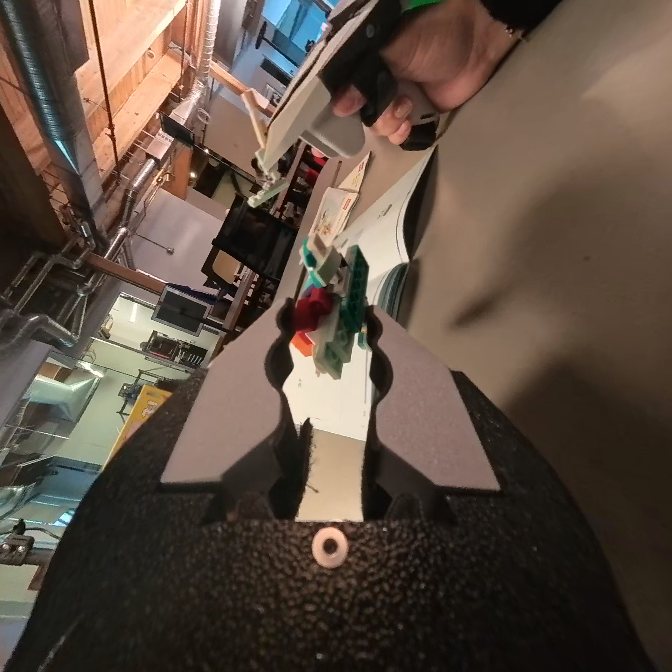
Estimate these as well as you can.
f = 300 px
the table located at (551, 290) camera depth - 0.4 feet
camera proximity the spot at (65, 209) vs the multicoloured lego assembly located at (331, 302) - the multicoloured lego assembly located at (331, 302)
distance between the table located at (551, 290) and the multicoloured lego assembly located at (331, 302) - 0.3 feet
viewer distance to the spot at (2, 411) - 11.4 feet
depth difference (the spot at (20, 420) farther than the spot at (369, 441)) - 14.3 feet
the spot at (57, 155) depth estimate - 9.9 feet
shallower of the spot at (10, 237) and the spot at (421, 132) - the spot at (421, 132)
